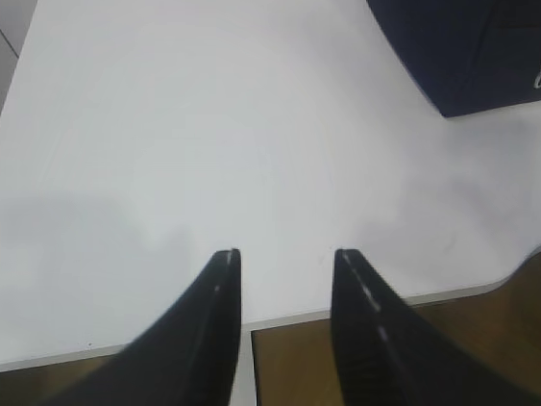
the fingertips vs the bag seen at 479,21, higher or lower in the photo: lower
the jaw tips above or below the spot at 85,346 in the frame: above
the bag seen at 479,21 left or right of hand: right
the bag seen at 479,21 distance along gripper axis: 25.7 cm
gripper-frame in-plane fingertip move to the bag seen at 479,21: right 14.2 cm; up 4.2 cm
